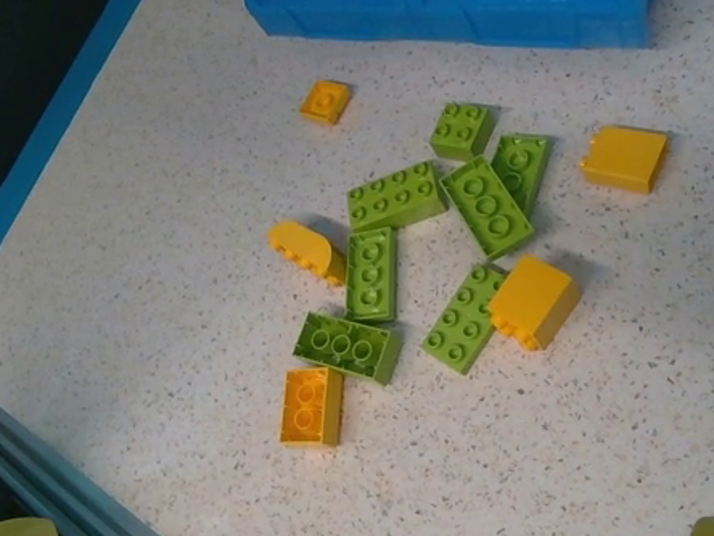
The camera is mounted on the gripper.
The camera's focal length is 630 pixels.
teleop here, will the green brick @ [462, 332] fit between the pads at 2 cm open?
no
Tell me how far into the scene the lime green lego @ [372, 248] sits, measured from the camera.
43 cm
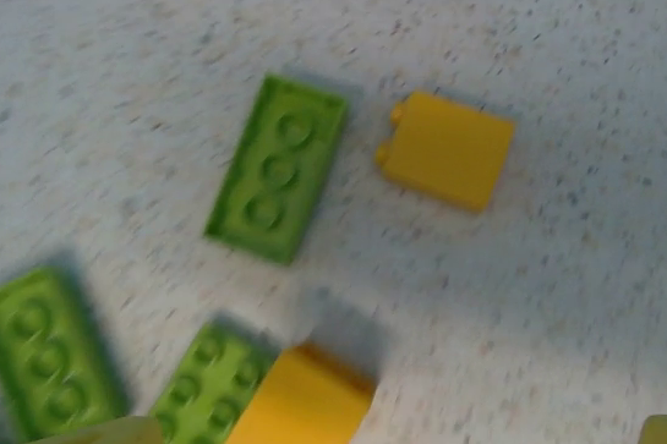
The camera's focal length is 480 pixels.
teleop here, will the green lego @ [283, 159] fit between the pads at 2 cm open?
no
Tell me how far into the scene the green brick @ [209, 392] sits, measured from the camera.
17 cm
